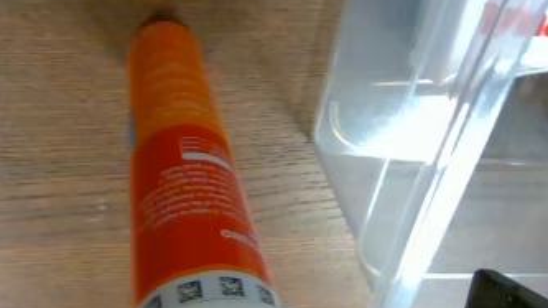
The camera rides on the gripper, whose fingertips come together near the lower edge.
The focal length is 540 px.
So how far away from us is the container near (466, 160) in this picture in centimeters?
Somewhere near 12.2 cm.
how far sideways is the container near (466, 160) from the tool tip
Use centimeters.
Around 5.9 cm to the right.
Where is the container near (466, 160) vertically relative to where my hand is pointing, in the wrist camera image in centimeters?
A correction of 0.9 cm up.
